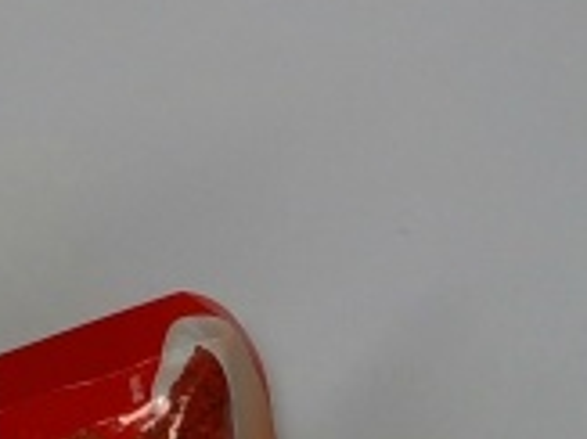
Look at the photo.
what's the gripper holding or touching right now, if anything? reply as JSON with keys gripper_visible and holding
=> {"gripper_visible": false, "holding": null}
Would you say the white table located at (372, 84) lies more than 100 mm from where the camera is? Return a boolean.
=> true
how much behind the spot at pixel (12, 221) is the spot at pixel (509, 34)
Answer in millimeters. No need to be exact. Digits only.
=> 44
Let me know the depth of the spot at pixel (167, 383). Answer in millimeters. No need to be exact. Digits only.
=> 136
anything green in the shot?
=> no, nothing green
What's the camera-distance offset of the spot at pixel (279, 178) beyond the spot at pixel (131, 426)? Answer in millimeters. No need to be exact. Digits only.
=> 66
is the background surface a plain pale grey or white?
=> yes, plain pale grey
